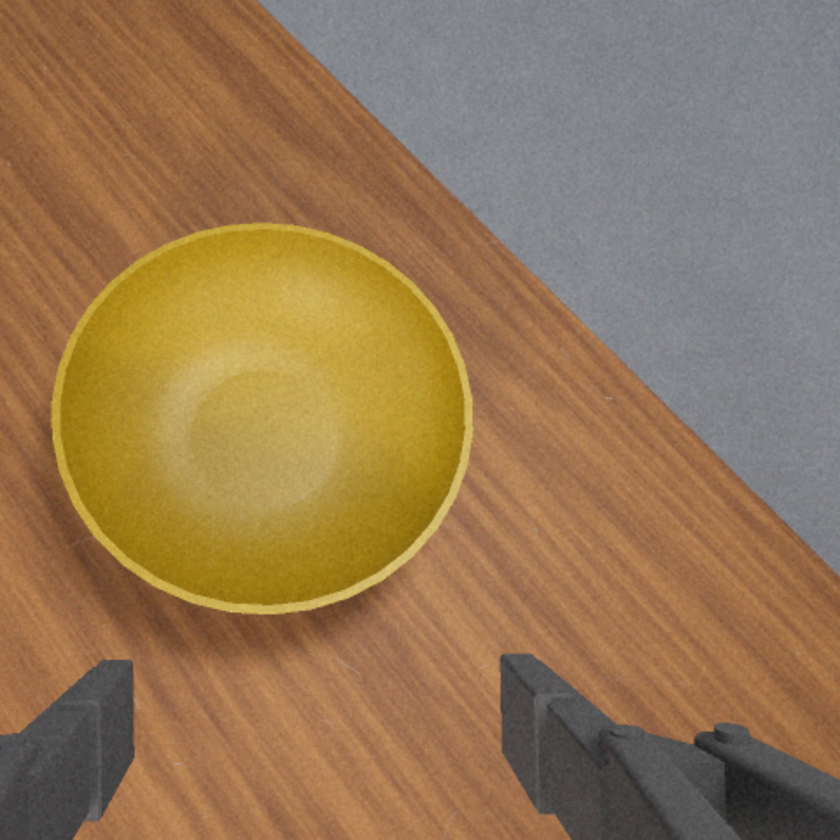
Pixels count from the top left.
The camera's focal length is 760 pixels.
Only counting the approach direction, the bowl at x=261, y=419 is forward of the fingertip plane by 0.171 metres.
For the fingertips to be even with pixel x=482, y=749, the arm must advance 0.136 metres.
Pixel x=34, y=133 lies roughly 0.329 metres from the fingertips.
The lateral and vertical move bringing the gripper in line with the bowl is 0.023 metres to the left and 0.062 metres up.
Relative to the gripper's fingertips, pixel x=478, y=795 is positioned 0.061 metres to the right, 0.079 metres down and 0.131 metres forward.
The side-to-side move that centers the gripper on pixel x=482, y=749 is 0.063 metres to the right.
